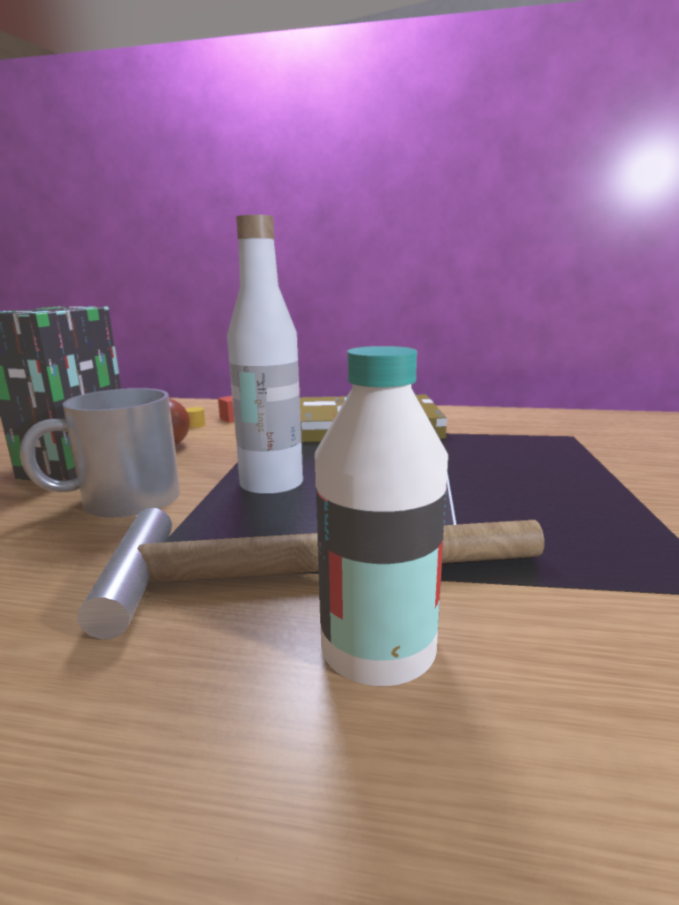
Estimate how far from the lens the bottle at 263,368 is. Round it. 0.42 m.
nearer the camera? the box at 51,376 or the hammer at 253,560 The hammer.
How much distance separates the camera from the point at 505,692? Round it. 0.24 m.
